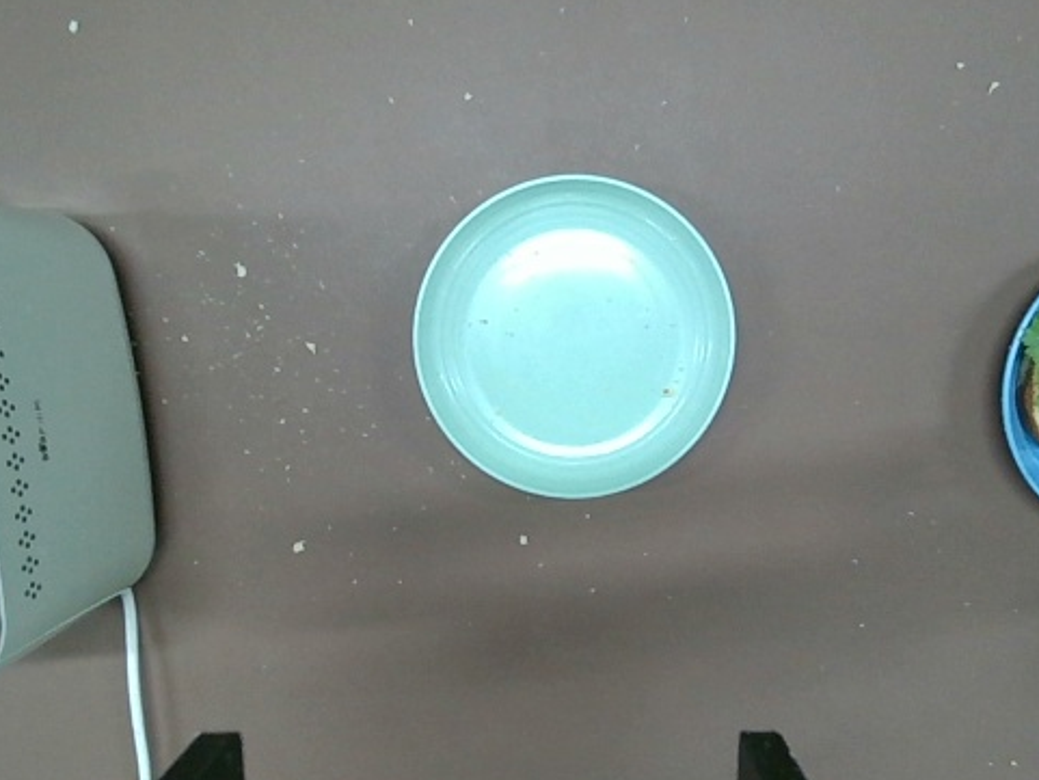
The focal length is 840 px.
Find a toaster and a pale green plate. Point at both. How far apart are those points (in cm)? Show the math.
Toaster: pixel (1, 472), depth ≈ 39.0 cm
Pale green plate: pixel (575, 327), depth ≈ 52.7 cm
Gap across the image ≈ 28.7 cm
Depth gap = 52.7 − 39.0 = 13.7 cm
Total distance = √(gap across the image² + depth gap²) = √(28.7² + 13.7²) = 31.8 cm
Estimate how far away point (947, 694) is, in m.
0.567
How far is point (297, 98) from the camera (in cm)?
51.4
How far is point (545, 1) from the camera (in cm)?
50.3
